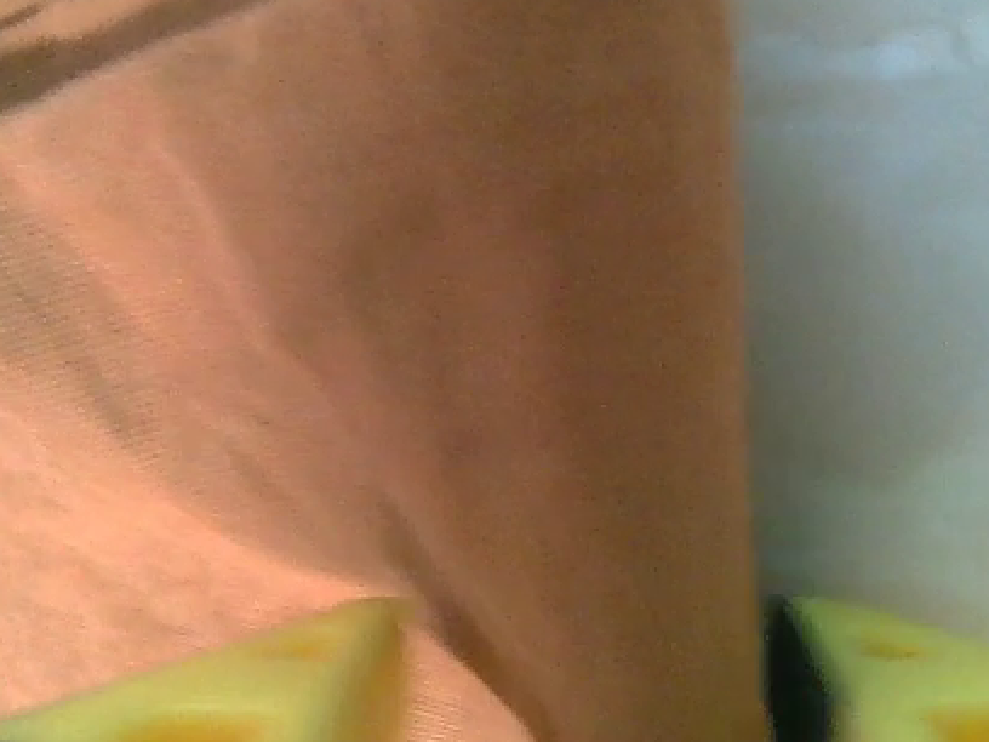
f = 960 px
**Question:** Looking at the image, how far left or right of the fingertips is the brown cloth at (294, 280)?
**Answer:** left 29 millimeters

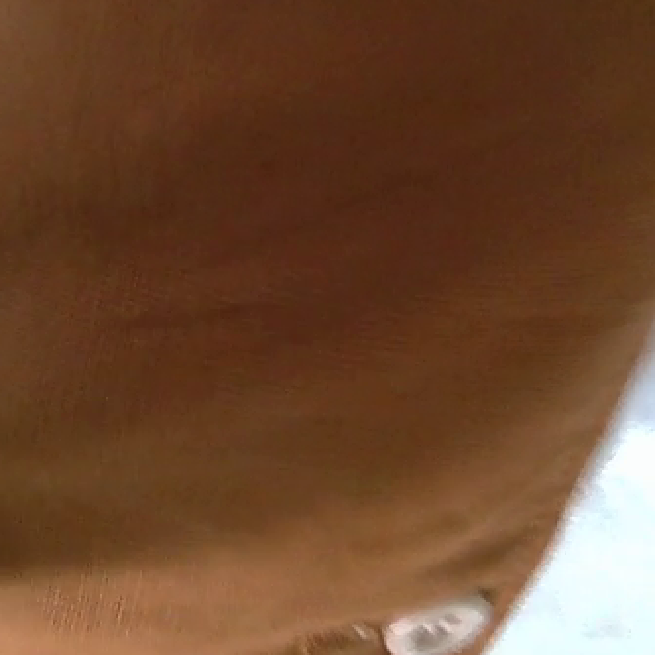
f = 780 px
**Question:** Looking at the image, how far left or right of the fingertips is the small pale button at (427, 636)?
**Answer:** right 16 millimeters

